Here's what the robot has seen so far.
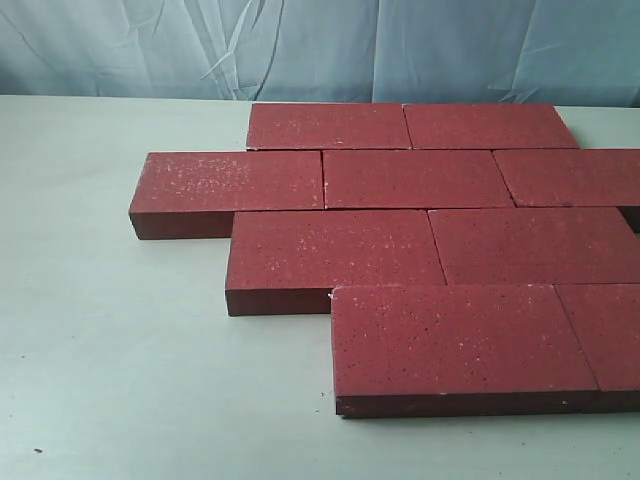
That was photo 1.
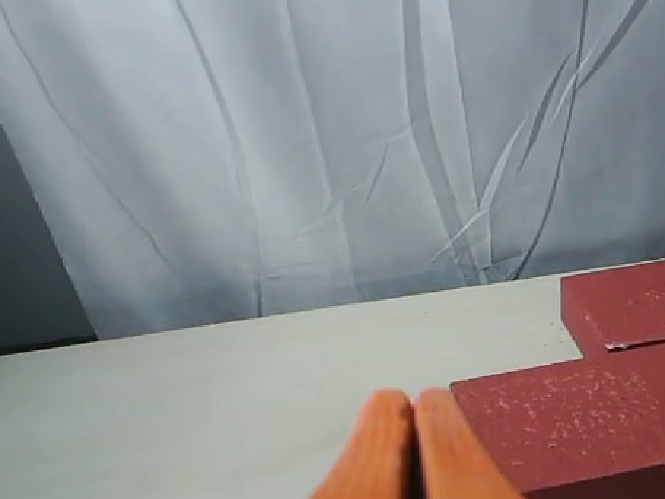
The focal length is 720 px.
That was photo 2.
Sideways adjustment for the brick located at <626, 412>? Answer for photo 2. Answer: 15.6 cm right.
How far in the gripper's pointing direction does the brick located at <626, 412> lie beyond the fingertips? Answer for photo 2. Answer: 33.9 cm.
